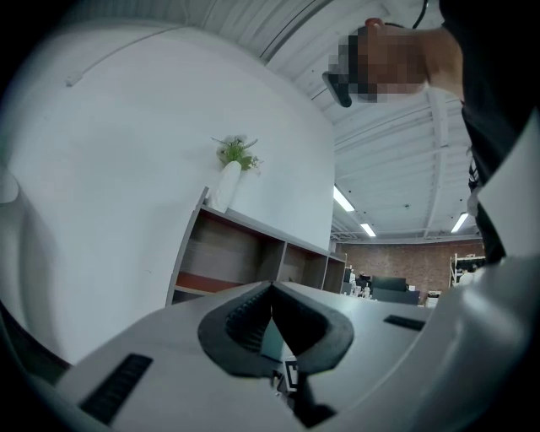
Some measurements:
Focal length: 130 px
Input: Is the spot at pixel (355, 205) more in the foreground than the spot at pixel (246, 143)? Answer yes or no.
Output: No
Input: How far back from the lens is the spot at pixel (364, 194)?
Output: Approximately 2.33 m
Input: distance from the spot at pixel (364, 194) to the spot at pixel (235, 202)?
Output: Approximately 2.92 m
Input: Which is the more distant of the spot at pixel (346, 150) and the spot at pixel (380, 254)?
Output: The spot at pixel (380, 254)
